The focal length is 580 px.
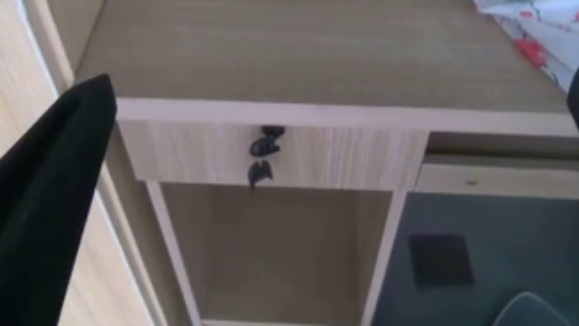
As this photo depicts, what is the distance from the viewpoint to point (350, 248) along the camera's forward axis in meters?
1.067

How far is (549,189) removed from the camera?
605 millimetres

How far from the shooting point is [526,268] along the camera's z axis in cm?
117.4

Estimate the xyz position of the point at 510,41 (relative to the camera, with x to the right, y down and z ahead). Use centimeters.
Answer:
(21.2, -11.5, 55.2)

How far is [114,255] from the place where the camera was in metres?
0.727

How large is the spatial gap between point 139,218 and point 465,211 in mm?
754

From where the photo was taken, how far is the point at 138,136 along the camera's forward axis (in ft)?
1.835

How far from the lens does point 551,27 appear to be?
0.503 meters

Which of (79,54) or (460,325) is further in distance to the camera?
(460,325)

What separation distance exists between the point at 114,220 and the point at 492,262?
2.610ft

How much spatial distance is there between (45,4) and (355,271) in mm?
741

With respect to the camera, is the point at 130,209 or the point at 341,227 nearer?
the point at 130,209

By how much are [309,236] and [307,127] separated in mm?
568

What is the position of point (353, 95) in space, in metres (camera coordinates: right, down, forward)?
(0.056, -0.058, 0.508)

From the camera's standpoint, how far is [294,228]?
1088 millimetres

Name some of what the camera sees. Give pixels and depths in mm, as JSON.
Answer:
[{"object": "drawer", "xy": [321, 155], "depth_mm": 577}]

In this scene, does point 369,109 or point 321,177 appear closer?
point 369,109

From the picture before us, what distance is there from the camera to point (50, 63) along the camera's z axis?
0.481 metres
